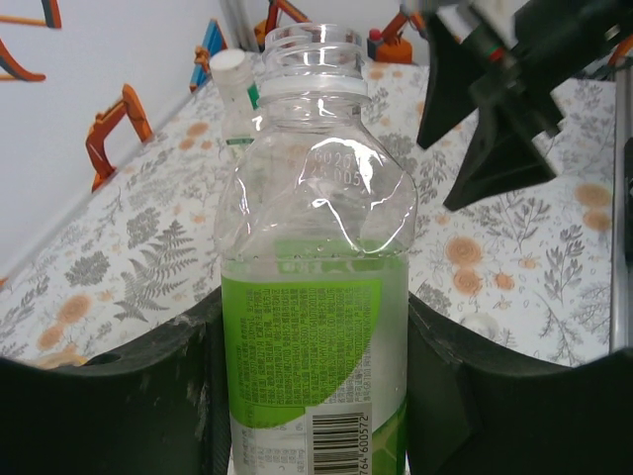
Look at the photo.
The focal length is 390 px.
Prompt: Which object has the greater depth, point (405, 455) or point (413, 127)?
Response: It would be point (413, 127).

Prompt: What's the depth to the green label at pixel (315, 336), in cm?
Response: About 9.4 centimeters from the camera.

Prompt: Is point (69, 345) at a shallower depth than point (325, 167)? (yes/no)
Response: no

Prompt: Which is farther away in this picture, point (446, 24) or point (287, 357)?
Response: Farther: point (446, 24)

